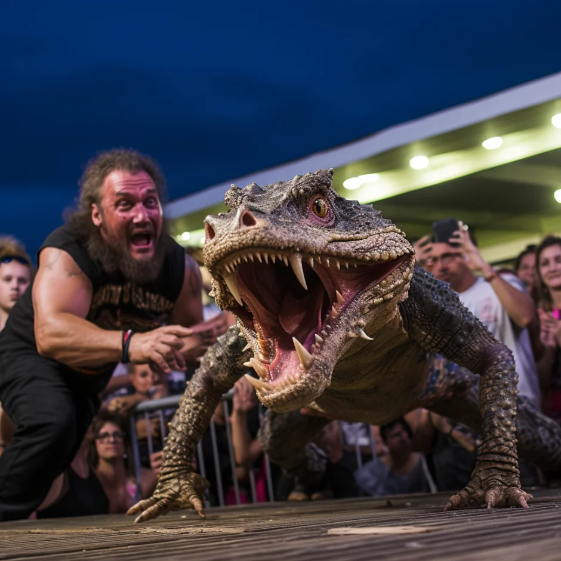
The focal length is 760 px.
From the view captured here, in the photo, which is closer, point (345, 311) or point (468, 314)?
point (345, 311)

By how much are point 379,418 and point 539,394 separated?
1.86m

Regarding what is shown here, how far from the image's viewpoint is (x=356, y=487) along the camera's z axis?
18.7 ft

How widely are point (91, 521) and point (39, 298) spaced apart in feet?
4.76

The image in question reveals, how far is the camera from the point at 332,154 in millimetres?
8625

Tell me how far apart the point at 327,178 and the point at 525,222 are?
646 centimetres

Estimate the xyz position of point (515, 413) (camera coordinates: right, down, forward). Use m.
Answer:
(1.03, 0.58, 3.31)

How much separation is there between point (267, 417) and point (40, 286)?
1640 millimetres

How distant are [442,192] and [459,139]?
46.2 inches

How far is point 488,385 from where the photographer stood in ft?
11.2

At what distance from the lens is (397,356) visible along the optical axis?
3.78 metres

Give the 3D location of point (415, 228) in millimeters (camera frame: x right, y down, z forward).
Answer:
(1686, -651, 9461)

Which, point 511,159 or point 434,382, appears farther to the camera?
point 511,159

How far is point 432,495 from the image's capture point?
4422mm

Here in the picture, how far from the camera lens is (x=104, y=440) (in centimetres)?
618

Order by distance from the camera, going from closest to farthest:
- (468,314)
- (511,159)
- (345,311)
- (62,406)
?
(345,311) → (468,314) → (62,406) → (511,159)

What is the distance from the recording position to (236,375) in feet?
12.6

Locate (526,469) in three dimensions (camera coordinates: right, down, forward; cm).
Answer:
(172, 132, 530)

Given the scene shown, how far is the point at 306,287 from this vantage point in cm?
271

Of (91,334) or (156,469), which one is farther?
(156,469)

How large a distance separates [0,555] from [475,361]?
2.24 metres

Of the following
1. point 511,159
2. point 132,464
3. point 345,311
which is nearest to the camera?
point 345,311

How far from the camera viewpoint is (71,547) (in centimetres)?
232
